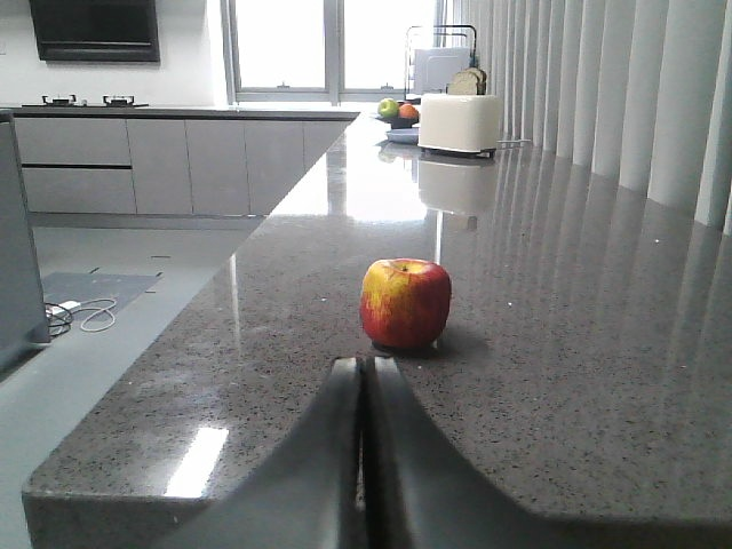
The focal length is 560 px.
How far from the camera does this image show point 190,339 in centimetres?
45.1

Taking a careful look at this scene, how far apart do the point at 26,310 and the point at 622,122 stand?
2333 millimetres

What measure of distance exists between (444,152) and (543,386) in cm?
136.5

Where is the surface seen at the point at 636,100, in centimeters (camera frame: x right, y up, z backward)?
(52.4, 30.0, -109.9)

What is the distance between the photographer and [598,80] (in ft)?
4.428

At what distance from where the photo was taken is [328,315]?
0.493 meters

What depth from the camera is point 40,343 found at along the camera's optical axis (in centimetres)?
248.8

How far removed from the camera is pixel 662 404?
0.369 m

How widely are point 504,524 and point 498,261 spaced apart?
1.972ft

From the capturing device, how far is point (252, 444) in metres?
0.322

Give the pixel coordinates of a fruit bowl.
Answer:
(398, 124)

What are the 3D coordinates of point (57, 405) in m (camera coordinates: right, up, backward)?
(-1.093, -0.536, -2.040)

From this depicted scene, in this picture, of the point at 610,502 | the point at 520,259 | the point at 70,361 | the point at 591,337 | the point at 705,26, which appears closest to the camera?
the point at 610,502

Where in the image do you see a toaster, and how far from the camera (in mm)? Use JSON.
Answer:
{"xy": [460, 122], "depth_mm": 1623}

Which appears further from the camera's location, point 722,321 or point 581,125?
point 581,125

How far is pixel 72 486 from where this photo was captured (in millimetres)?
287

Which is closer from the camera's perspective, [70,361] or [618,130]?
[618,130]

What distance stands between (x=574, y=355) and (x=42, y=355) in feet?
8.267

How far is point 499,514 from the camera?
7.0 centimetres
